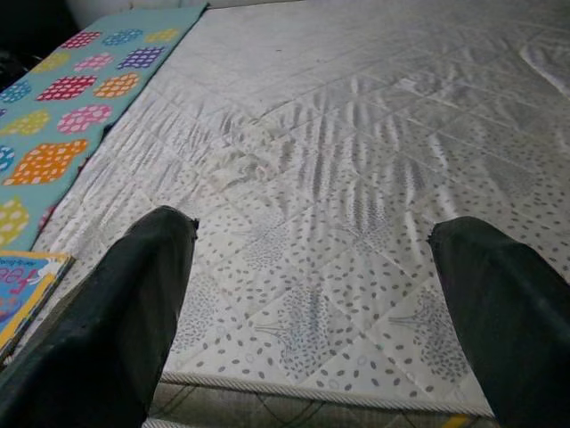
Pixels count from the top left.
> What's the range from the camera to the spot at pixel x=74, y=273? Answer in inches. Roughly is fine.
22 in
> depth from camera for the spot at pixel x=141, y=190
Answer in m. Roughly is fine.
0.67 m
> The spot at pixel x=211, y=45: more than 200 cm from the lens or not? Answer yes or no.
no
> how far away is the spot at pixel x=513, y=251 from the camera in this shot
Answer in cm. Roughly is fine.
8 cm
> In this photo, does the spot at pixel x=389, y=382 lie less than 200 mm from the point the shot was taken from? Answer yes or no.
no
